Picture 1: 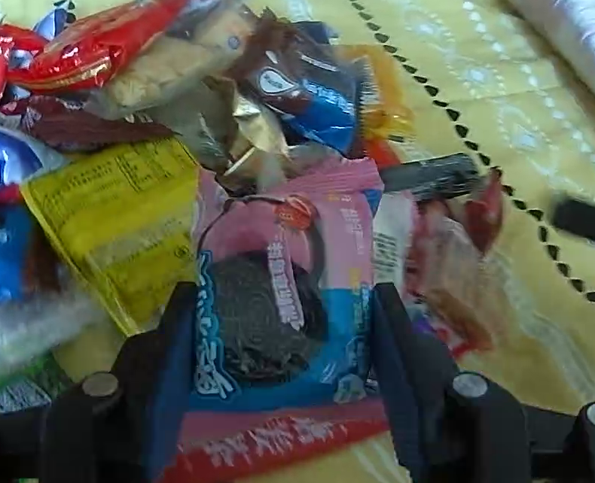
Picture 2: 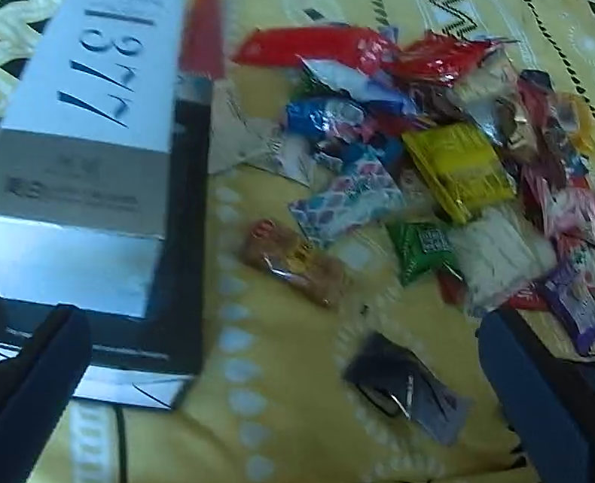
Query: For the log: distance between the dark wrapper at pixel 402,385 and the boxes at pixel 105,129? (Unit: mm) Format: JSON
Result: {"value_mm": 215}
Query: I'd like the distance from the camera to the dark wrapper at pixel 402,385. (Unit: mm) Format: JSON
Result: {"value_mm": 263}
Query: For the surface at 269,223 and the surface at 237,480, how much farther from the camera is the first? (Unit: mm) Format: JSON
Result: {"value_mm": 84}
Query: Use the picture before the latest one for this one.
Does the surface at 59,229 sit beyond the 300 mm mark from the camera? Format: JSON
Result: {"value": false}
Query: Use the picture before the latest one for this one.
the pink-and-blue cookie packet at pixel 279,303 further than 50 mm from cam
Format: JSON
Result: {"value": true}
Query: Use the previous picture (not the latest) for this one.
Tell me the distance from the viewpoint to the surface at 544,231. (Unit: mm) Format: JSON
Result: {"value_mm": 361}
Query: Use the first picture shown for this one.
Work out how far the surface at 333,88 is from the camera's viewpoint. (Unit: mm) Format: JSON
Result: {"value_mm": 223}
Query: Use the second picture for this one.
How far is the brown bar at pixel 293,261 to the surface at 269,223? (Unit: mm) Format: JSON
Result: {"value_mm": 31}
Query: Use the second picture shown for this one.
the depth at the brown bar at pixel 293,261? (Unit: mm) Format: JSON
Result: {"value_mm": 284}
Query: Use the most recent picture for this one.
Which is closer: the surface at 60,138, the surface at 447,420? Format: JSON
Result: {"value": "surface at 60,138"}
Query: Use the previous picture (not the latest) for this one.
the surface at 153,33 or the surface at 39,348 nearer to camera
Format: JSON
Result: {"value": "surface at 39,348"}
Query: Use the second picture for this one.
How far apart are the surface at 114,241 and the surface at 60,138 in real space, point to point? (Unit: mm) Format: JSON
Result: {"value_mm": 40}
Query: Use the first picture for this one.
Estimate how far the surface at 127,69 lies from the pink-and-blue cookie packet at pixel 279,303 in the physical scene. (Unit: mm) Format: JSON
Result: {"value_mm": 144}
